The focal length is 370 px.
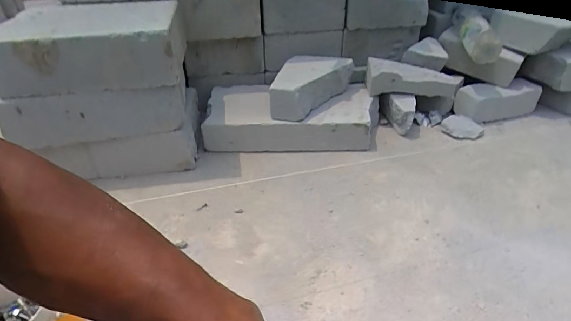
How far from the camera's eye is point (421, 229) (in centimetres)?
63.8

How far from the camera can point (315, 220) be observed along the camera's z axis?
0.663 metres

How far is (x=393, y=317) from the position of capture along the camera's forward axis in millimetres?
511

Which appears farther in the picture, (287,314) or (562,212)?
(562,212)

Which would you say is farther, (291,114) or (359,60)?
(359,60)

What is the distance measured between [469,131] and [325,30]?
0.414 m

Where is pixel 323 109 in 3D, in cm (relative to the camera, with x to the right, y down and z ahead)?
(8.6, -11.6, 85.2)

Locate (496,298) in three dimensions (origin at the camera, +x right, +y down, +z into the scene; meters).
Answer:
(0.302, 0.198, 0.533)

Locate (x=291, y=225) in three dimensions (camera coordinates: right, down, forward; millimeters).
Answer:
(11, 115, 655)

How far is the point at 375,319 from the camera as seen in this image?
51.0 cm

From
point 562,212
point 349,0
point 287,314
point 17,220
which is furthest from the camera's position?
point 349,0

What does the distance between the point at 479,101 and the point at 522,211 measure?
1.017 ft

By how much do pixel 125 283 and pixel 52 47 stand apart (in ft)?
1.799

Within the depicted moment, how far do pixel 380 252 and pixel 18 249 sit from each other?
19.64 inches

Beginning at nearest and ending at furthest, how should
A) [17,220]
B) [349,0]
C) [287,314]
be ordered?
1. [17,220]
2. [287,314]
3. [349,0]

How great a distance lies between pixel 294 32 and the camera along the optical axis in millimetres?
856

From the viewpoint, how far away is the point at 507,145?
32.85 inches

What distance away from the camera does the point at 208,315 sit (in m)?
0.226

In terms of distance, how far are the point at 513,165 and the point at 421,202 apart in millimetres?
250

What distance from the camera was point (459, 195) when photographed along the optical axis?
70.0cm

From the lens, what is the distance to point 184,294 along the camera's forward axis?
9.00 inches

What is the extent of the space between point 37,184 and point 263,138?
23.65 inches

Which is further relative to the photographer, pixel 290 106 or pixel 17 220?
pixel 290 106
